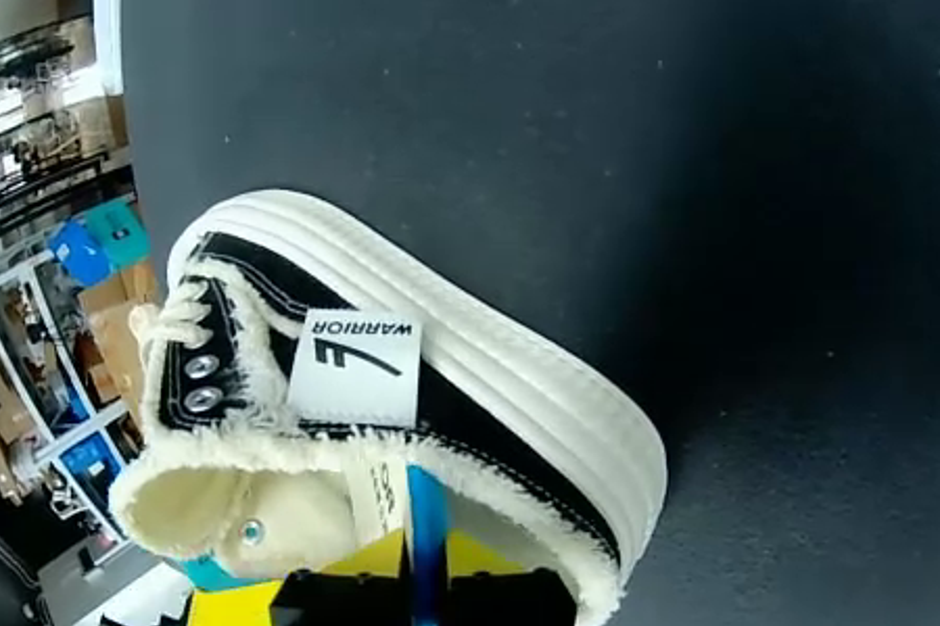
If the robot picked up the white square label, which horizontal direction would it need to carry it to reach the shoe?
Right
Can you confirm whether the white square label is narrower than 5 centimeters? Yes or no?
Yes
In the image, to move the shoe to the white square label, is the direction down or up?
Up
